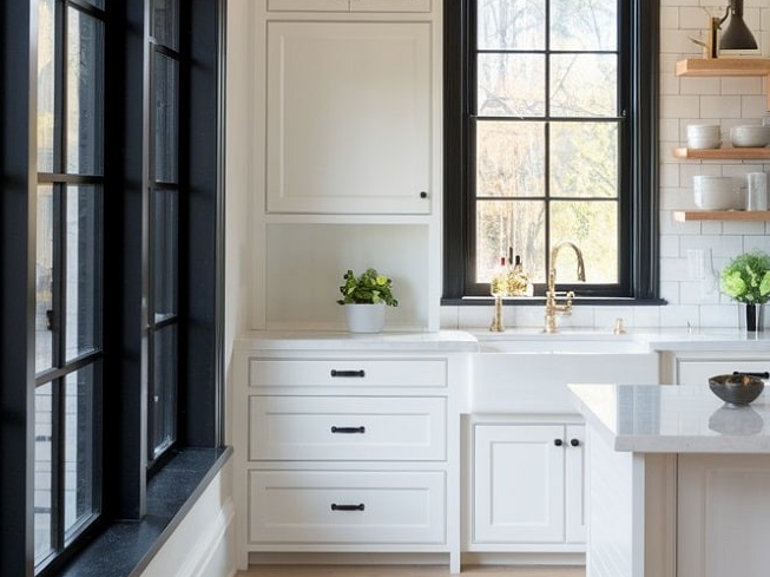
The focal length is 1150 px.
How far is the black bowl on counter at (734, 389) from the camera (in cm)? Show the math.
Opposite edges: (708, 385), (764, 387)
Physical size ~ 14.3 cm
Size in pixels = sqrt((764 - 708)**2 + (387 - 385)**2) = 56 px
Distance = focal length * physical size / size in pixels = 1150 * 14.3 / 56 = 293.7 cm
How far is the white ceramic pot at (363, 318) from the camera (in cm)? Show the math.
Opposite edges: (342, 309), (389, 309)
Physical size ~ 19.0 cm
Size in pixels = 389 - 342 = 47 px
Distance = focal length * physical size / size in pixels = 1150 * 19.0 / 47 = 464.9 cm
